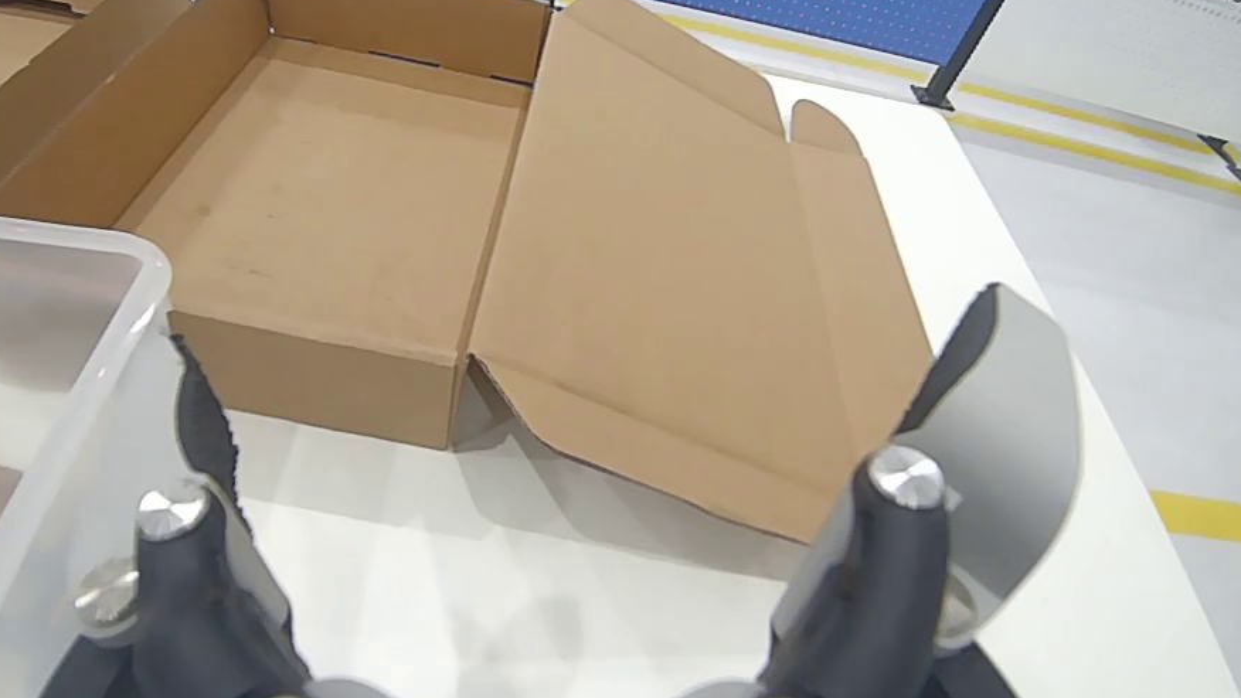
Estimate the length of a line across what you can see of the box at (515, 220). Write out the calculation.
Real size ≈ 48.3 cm
Edges: (69, 117), (917, 313)
Size in pixels = sqrt((917 - 69)^2 + (313 - 117)^2) = 870 px
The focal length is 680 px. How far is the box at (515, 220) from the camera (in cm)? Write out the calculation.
Distance from the camera = focal length * real size / size in pixels = 680 * 48.3 / 870 = 37.8 cm
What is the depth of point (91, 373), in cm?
19.3
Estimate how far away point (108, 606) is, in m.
0.078
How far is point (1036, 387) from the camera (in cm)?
8.9
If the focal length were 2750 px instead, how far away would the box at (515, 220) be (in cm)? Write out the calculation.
Distance from the camera = focal length * real size / size in pixels = 2750 * 48.3 / 870 = 152.7 cm
